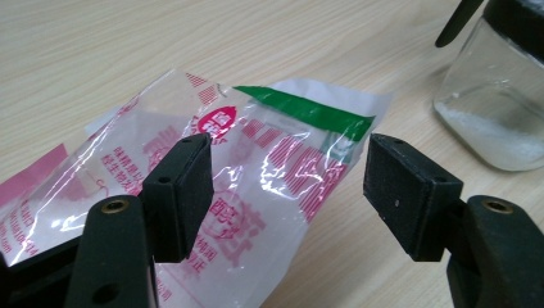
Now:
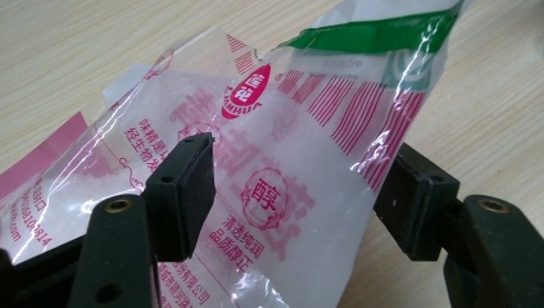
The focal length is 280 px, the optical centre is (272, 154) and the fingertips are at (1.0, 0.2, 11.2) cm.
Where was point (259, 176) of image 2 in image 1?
[219, 196]
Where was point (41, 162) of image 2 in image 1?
[22, 186]
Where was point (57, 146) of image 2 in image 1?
[38, 174]
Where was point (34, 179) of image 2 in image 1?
[13, 202]
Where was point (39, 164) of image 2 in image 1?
[18, 191]
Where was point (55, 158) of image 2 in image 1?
[37, 183]
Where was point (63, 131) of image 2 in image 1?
[45, 160]
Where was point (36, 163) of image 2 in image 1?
[16, 187]
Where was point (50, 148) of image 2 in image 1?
[31, 175]
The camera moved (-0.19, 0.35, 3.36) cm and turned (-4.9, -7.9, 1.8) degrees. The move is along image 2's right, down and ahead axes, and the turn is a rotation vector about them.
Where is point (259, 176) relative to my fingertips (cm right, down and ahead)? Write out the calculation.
In image 1: (219, 196)
Lens distortion: small
Without the rotation = (219, 196) rotated by (4.9, 7.9, -1.8) degrees = (259, 172)
Disparity in y = 172 − 176 = -4 px, too small to triangulate
Depth by eye ≈ 11.6 cm
Right of the camera = (x − centre x) × depth / focal length = (259 − 272) × 11.6 / 280 = -0.5 cm
Down from the camera = (y − centre y) × depth / focal length = (176 − 154) × 11.6 / 280 = 0.9 cm
From the fingertips = (right, down, depth) − fingertips = (-0.5, 0.9, 11.6) − (1.0, 0.2, 11.2) = (-1.5, 0.7, 0.4) cm
Between the fingers? yes
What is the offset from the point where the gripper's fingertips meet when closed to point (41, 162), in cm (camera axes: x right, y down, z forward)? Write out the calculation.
In image 1: (22, 186)
Lens distortion: small
Without the rotation = (22, 186) rotated by (4.9, 7.9, -1.8) degrees = (86, 166)
Disparity in x = 86 − 41 = 45 px
Pixels from centre = 86 − 272 = -186 px
Depth = (focal length × move right − pixels from centre × move ahead) / disparity = (280 × (-0.19) − (-186) × 3.36) / 45 = (-53.2 − (-624.96)) / 45 = 571.76 / 45 = 12.7 cm
Right of the camera = (x − centre x) × depth / focal length = (41 − 272) × 12.7 / 280 = -10.5 cm
Down from the camera = (y − centre y) × depth / focal length = (162 − 154) × 12.7 / 280 = 0.4 cm
From the fingertips = (right, down, depth) − fingertips = (-10.5, 0.4, 12.7) − (1.0, 0.2, 11.2) = (-11.5, 0.2, 1.5) cm
Between the fingers? no
